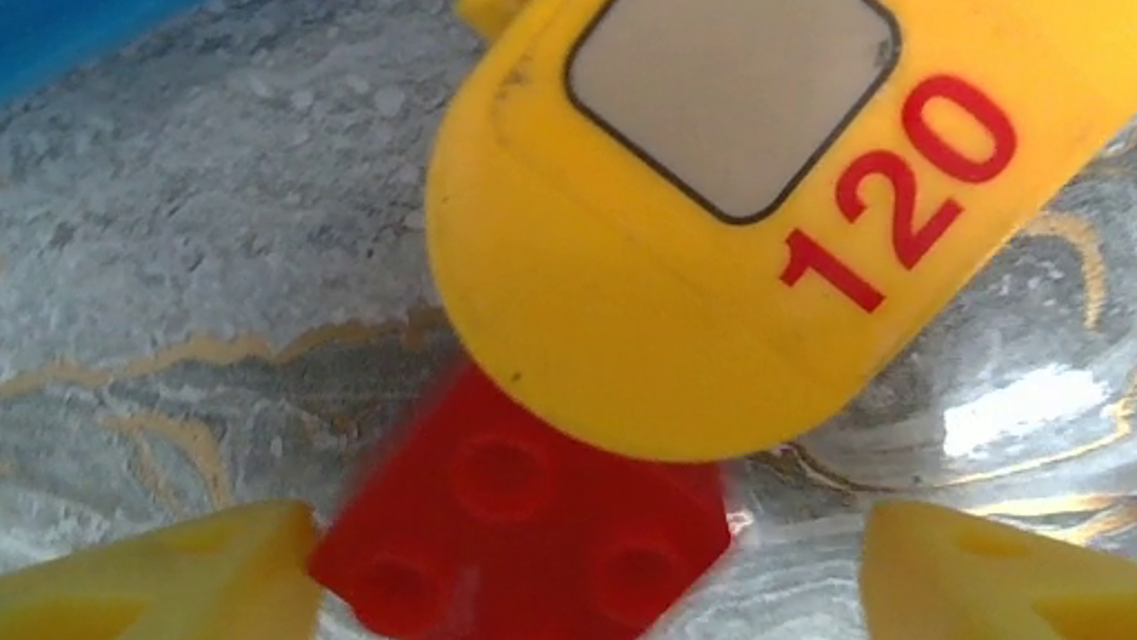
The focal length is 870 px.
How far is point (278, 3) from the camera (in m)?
0.09
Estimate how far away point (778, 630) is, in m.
0.11
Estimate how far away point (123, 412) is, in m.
0.10
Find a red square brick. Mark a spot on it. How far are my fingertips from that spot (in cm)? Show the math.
Where the fingertips would meet: pixel (589, 549), depth ≈ 9.3 cm
Red square brick: pixel (522, 567), depth ≈ 8.4 cm
Forward = object depth - fingertip depth = 8.4 - 9.3 = -0.9 cm
Right of the fingertips ≈ -0.7 cm
Down from the fingertips ≈ -0.2 cm
Total distance = sqrt(forward^2 + right^2 + down^2) = sqrt((-0.9)^2 + (-0.7)^2 + (-0.2)^2) = 1.2 cm
